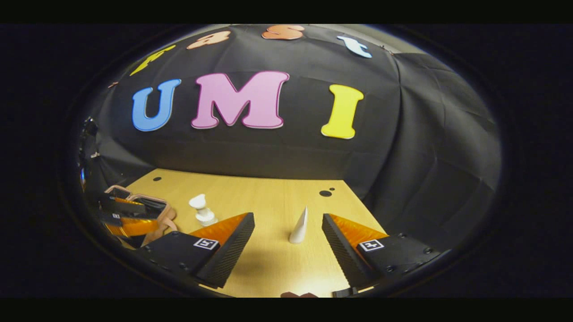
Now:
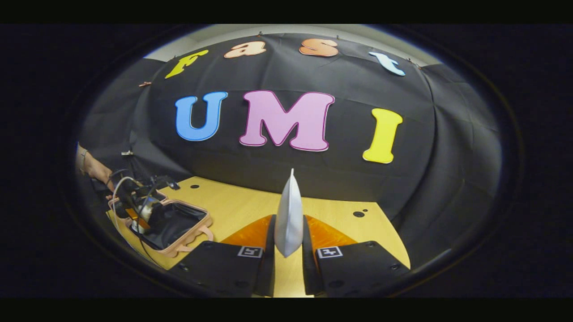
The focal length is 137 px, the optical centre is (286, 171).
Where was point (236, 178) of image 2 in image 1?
[194, 165]
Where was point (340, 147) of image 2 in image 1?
[297, 124]
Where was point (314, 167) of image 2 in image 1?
[271, 145]
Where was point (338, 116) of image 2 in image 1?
[293, 94]
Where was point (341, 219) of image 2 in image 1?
[308, 199]
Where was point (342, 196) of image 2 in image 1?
[303, 174]
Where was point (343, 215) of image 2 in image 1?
[309, 195]
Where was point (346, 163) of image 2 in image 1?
[304, 139]
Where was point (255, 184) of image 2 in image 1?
[213, 169]
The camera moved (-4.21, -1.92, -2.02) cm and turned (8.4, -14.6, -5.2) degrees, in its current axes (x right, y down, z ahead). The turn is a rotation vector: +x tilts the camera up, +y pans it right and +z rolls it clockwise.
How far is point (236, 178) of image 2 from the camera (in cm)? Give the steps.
In image 1: (194, 165)
Lens distortion: too large to triangulate
Depth by eye ~ 69.6 cm
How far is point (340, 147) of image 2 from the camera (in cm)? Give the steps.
In image 1: (297, 124)
Lens distortion: too large to triangulate
Depth by eye ~ 54.5 cm
